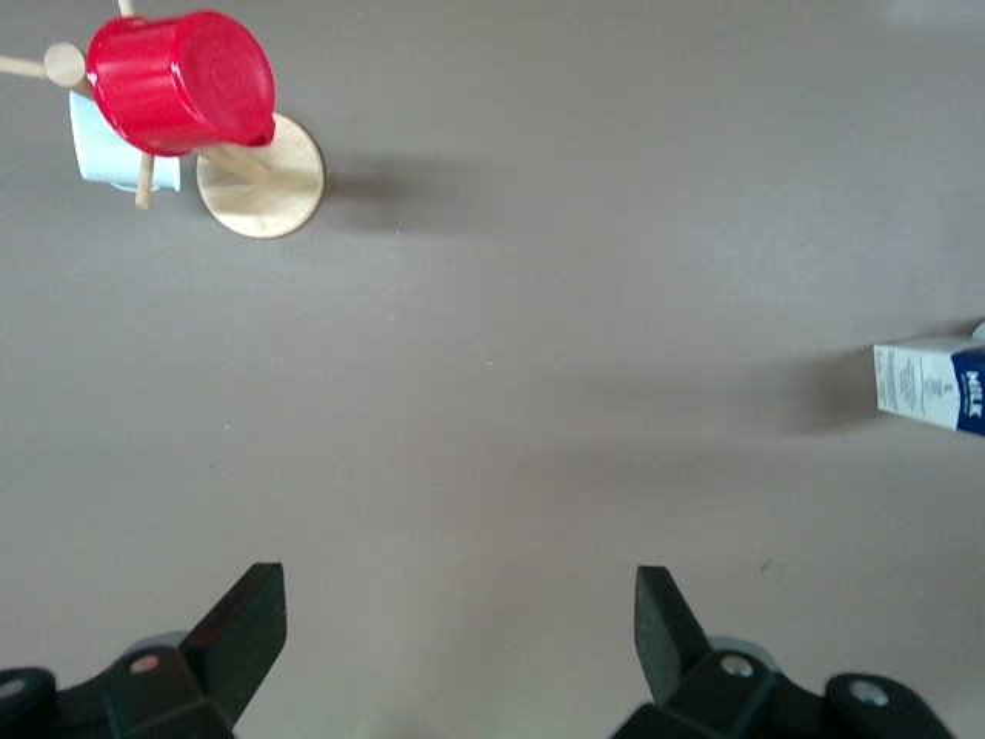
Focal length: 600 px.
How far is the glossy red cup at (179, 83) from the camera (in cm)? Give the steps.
Physical span ≈ 9.4 cm
Edge pixels: (93, 90), (272, 76)
Span in the image = √((272 - 93)² + (90 - 76)²) = 180 px
Depth = focal length × physical span / span in the image = 600 × 9.4 / 180 = 31.3 cm
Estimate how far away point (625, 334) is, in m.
0.63
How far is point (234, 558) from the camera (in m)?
0.66
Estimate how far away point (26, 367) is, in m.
0.62
